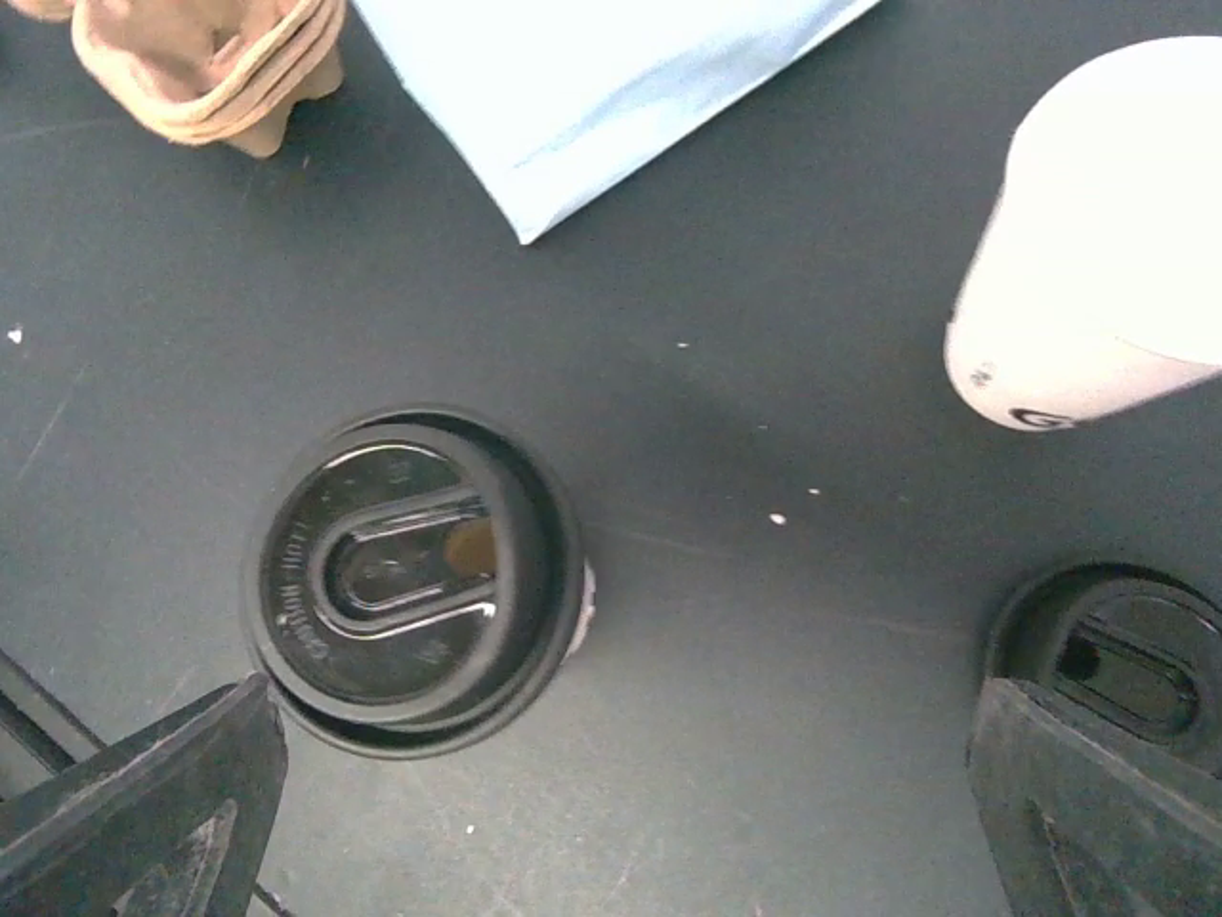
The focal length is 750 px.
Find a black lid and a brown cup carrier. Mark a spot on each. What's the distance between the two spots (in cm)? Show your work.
Black lid: at (413, 568), depth ≈ 17.9 cm
Brown cup carrier: at (205, 71), depth ≈ 35.8 cm
Gap in the image plane ≈ 26.0 cm
Depth gap = 35.8 − 17.9 = 17.9 cm
Straight-line distance = √(gap in the image plane² + depth gap²) = √(26.0² + 17.9²) = 31.6 cm
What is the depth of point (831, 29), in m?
0.319
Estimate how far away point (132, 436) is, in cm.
33.6
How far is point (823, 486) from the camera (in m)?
0.285
